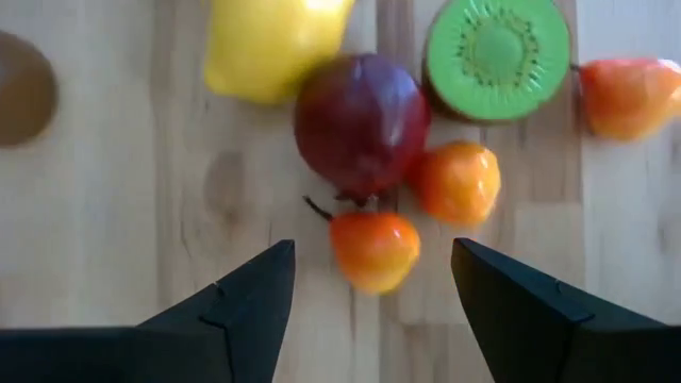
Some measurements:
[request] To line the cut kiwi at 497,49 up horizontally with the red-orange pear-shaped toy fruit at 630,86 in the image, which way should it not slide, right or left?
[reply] Left.
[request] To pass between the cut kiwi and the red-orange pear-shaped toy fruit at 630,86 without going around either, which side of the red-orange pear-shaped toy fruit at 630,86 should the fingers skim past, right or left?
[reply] Left.
